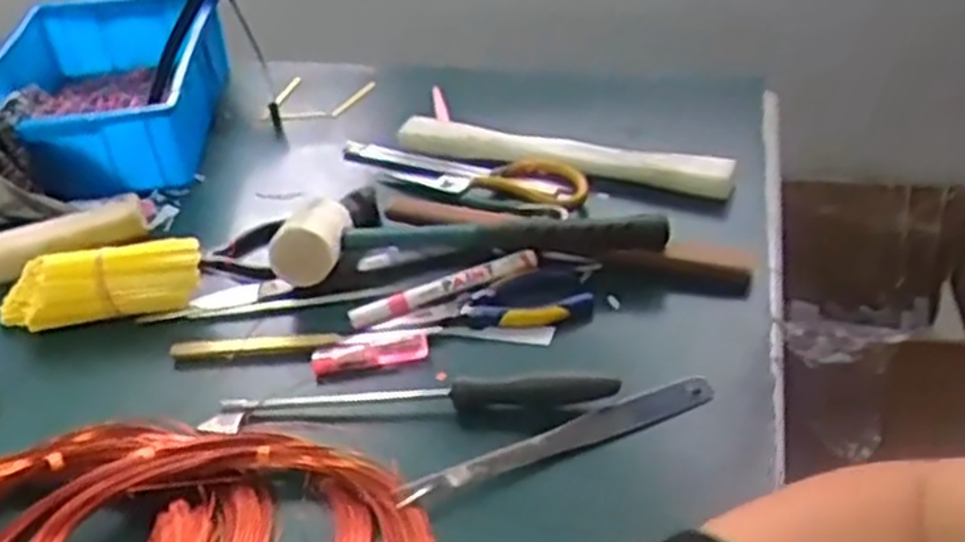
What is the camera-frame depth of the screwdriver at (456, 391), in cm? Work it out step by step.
Edges: (221, 401), (621, 388)
True span across the view ≈ 25.4 cm
Apparent span = √((621 − 221)² + (401 − 388)²) = 400 px
Focal length ≈ 950 px
Depth = focal length × true span / apparent span = 950 × 25.4 / 400 = 60.3 cm
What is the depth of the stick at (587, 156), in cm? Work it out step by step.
Edges: (396, 132), (732, 180)
True span across the view ≈ 29.4 cm
Apparent span = √((732 − 396)² + (180 − 132)²) = 339 px
Depth = focal length × true span / apparent span = 950 × 29.4 / 339 = 82.4 cm
